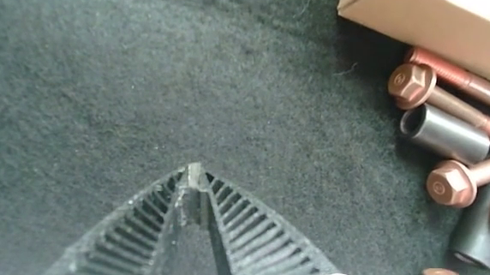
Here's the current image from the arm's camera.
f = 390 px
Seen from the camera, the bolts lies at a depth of 6 in.
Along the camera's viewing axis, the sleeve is 6 in out.
